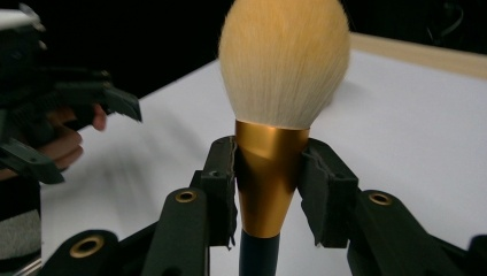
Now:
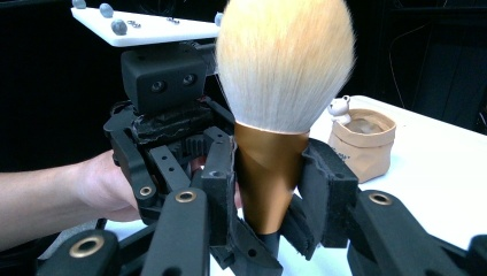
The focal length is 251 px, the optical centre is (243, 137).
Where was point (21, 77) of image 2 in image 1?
out of view
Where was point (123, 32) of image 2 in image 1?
moved
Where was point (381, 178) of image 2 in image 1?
[327, 107]
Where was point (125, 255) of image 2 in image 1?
on the gripper
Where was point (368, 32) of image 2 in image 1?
out of view
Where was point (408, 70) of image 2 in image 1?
out of view
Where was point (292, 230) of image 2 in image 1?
moved
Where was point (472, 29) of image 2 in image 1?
out of view
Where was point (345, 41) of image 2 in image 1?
moved
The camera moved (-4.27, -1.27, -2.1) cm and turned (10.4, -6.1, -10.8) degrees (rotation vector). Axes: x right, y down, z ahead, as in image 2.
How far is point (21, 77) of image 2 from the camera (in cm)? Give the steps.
Same point in image 1: out of view, so can't triangulate
Depth by eye ≈ 71.2 cm
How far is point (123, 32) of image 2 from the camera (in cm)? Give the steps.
Same point in image 1: it moved, so can't triangulate
Depth by eye ≈ 11.7 cm
